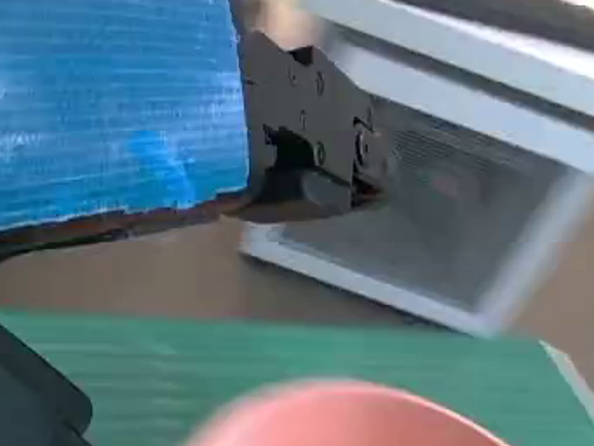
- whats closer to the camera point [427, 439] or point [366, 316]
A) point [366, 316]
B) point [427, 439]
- B)
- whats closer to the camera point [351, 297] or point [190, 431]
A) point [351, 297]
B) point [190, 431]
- B)
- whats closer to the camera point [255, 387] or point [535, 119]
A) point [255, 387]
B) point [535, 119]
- A)
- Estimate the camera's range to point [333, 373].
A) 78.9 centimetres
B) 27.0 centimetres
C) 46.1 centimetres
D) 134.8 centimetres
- C)
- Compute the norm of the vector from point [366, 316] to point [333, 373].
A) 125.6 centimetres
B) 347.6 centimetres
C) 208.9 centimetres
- A)
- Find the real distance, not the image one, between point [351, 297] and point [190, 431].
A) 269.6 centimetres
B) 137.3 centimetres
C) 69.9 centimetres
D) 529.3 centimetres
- B)
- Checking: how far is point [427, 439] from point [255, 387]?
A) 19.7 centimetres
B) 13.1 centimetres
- B)
